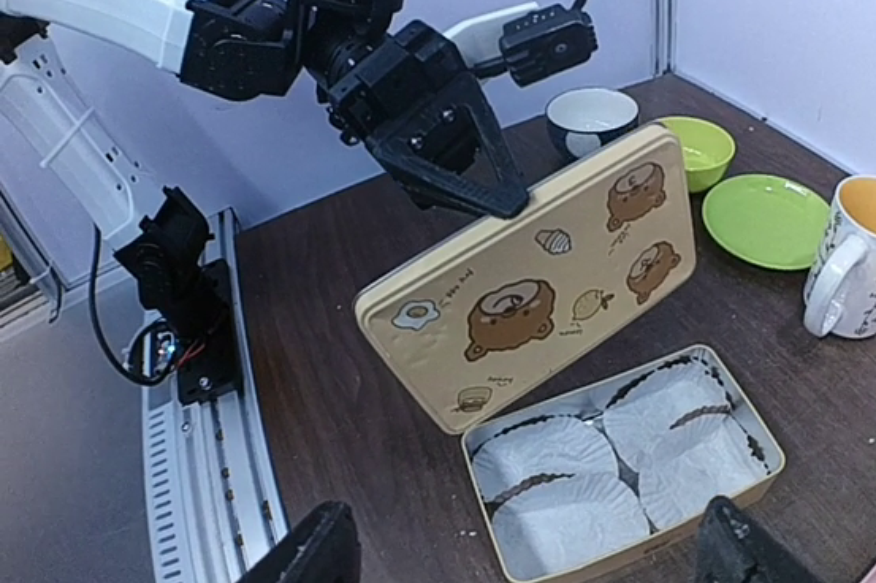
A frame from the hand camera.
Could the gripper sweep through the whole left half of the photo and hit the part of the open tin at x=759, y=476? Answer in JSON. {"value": "no"}
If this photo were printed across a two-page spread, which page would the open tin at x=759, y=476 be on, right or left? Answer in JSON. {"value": "right"}
